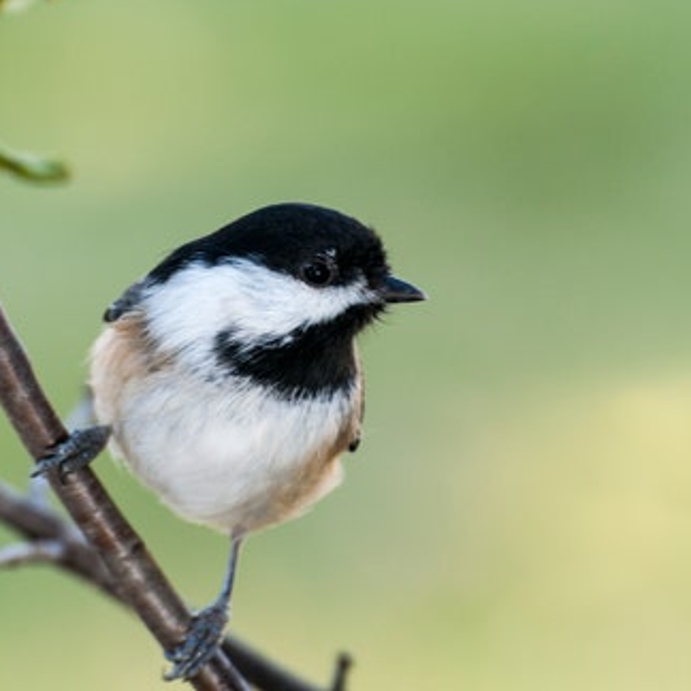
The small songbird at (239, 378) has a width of 4.2 centimetres.
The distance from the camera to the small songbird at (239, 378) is 38.6 centimetres.
